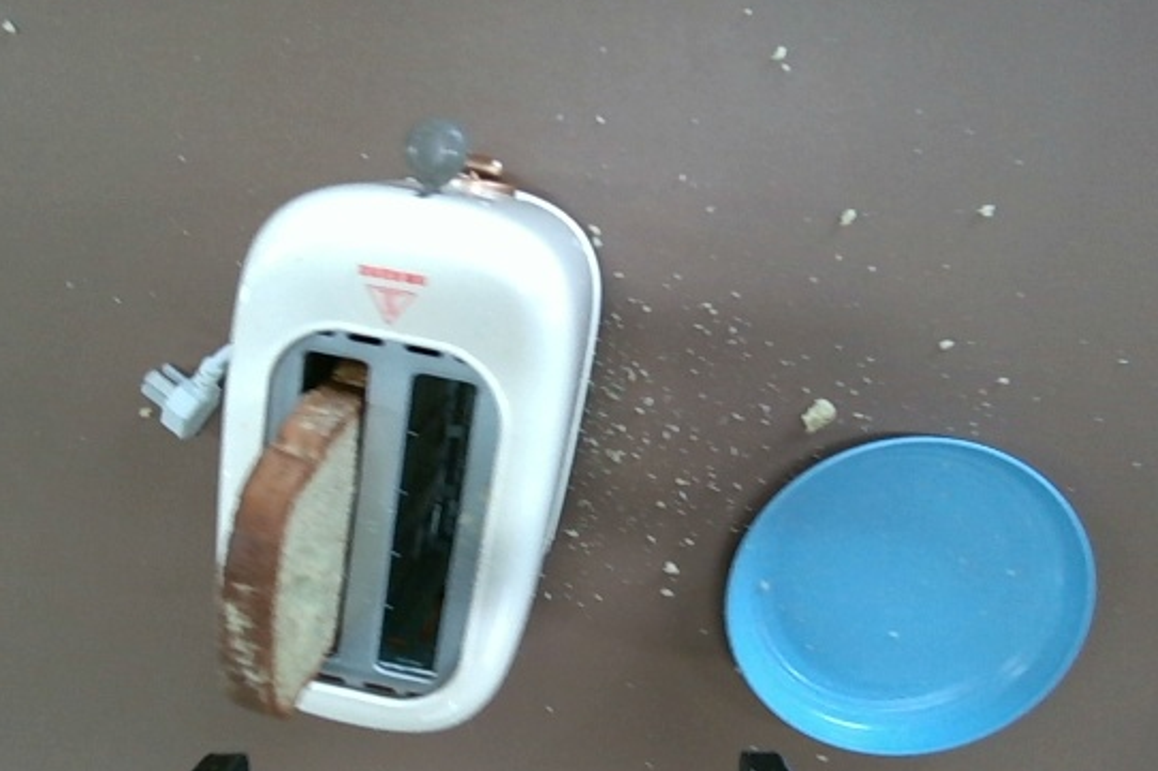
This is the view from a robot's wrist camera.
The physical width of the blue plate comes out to 20.0 cm.
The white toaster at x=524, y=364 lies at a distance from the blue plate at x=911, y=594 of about 30.5 cm.
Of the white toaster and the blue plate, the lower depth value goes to the white toaster.
